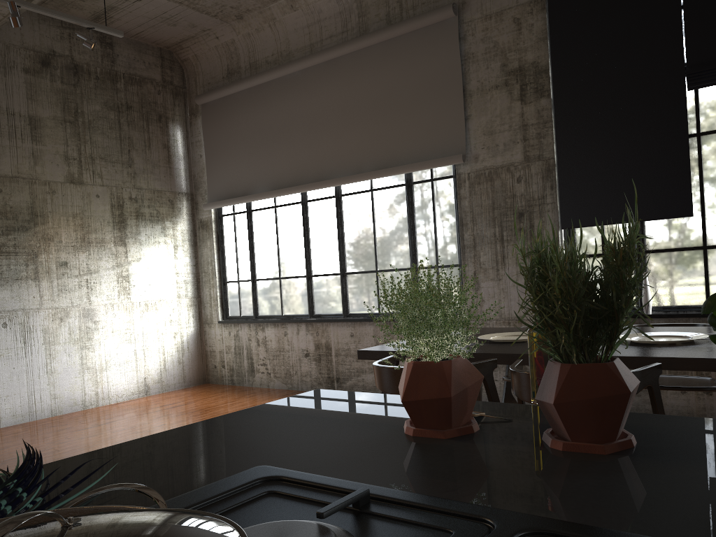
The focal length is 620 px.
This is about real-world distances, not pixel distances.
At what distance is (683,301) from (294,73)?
5614 millimetres

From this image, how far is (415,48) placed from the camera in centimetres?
724

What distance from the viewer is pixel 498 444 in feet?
2.97

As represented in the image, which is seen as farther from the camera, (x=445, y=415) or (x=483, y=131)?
(x=483, y=131)

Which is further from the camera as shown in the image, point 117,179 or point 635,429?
point 117,179

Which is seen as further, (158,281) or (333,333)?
(158,281)

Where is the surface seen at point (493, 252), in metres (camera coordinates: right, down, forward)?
(1.50, -0.39, 6.84)

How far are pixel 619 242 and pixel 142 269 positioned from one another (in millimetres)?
8939

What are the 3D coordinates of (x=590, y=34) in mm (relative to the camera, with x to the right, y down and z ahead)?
(2297, -2508, 6123)

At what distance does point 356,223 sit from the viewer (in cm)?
810

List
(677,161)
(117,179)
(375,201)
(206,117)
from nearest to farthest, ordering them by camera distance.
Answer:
(677,161), (375,201), (117,179), (206,117)

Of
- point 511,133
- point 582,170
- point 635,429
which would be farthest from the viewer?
point 511,133

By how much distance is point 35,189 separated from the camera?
7.90 metres

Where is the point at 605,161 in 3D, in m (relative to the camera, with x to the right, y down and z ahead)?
(2.43, -1.25, 6.10)

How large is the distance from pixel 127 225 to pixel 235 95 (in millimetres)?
2472

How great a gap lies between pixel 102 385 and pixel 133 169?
3.13 m

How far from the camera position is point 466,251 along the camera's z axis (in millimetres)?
7045

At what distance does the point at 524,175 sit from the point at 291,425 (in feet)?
19.6

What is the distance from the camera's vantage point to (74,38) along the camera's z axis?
841 cm

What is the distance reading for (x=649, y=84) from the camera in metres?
5.83

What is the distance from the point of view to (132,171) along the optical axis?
29.6 feet

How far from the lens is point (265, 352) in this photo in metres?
9.09

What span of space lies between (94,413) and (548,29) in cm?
705
